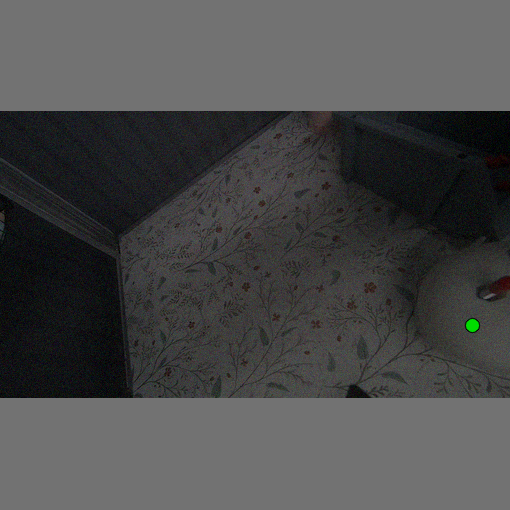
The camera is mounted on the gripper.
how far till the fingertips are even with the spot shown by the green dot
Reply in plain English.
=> 3.4 in in the pointing direction.
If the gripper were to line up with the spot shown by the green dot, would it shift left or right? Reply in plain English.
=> right
